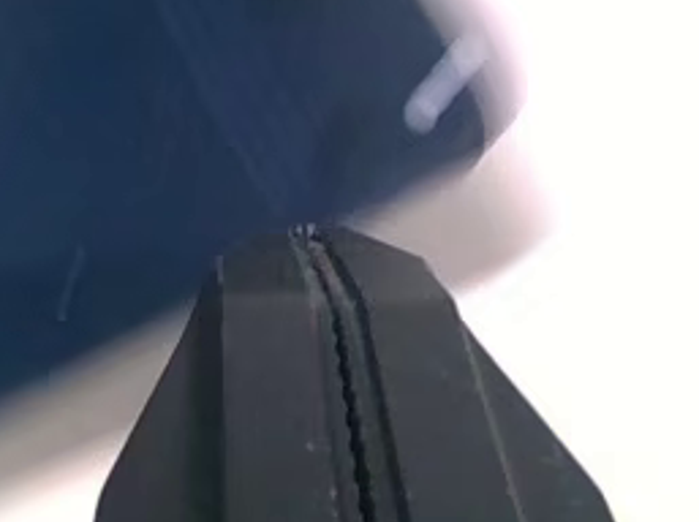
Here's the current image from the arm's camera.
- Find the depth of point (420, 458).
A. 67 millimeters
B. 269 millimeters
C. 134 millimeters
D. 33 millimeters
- A. 67 millimeters
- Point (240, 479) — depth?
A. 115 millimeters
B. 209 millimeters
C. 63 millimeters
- C. 63 millimeters
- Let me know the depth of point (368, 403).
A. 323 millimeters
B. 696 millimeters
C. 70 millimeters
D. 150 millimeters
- C. 70 millimeters
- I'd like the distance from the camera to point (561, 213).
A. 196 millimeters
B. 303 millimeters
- A. 196 millimeters
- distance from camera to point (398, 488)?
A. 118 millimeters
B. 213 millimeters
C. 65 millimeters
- C. 65 millimeters
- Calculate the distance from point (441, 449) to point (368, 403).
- 5 millimeters
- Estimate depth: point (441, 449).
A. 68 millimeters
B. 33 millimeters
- A. 68 millimeters
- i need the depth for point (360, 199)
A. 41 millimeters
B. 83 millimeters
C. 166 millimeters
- C. 166 millimeters
